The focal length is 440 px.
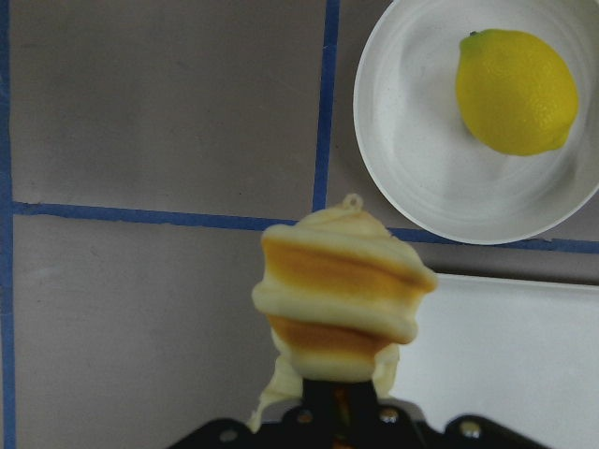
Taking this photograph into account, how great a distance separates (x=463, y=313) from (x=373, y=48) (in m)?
0.216

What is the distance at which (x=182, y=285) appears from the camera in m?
0.343

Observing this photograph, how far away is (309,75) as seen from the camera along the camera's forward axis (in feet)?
1.064

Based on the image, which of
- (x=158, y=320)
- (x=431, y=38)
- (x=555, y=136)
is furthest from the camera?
(x=158, y=320)

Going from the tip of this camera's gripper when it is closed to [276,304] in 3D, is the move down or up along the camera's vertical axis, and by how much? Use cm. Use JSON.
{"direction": "up", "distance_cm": 3.2}

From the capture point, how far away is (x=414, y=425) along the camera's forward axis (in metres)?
0.110

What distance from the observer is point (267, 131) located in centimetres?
32.9

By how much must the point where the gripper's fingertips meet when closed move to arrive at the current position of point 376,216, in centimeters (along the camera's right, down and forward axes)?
(4.7, -6.4, 18.0)

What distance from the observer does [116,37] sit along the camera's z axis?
317 mm

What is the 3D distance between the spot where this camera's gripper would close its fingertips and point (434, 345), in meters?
0.220

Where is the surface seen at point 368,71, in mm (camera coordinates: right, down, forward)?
(47, -108, 307)

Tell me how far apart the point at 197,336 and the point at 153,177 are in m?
0.130

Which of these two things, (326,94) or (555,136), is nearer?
(555,136)

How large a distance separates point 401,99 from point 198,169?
161 mm

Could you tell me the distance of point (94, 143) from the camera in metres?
0.327

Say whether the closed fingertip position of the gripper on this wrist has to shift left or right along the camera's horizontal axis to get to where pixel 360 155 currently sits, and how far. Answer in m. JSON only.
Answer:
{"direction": "right", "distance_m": 0.034}

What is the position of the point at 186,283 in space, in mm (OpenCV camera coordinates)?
(-90, 47, 343)

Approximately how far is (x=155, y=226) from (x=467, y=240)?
0.234 meters

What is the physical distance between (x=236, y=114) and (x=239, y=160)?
3.4cm

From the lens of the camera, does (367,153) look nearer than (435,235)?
Yes

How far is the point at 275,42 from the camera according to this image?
0.321 metres

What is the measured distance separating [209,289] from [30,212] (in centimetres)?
14.8

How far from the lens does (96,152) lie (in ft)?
1.075

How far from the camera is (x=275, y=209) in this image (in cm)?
33.7

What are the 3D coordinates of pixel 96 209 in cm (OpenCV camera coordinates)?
(-15.7, -1.2, 33.3)

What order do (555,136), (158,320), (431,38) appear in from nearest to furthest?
(555,136) < (431,38) < (158,320)
